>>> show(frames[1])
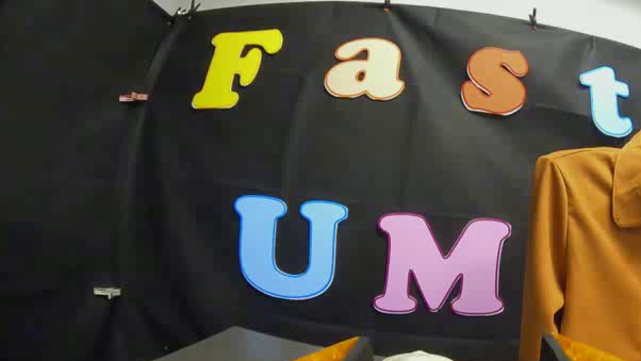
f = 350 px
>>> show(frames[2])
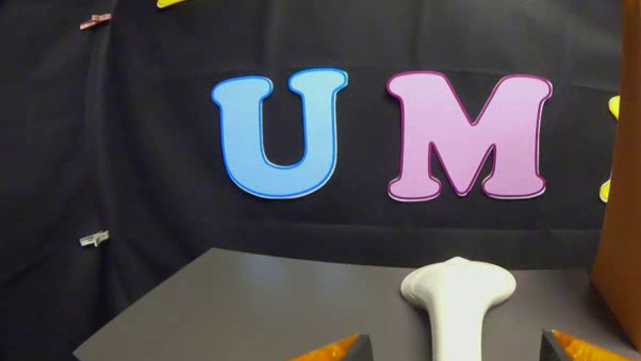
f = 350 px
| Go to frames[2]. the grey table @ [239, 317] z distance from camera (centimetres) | 33.3 |
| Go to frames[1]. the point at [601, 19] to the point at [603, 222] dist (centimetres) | 123.5 |
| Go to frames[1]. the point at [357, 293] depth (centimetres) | 91.2 |
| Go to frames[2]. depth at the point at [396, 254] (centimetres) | 79.7 |
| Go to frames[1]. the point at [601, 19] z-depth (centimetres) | 90.8 |
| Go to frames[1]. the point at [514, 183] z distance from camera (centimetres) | 86.5 |
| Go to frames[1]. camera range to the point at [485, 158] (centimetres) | 90.1 |
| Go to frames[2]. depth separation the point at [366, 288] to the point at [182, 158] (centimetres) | 52.3 |
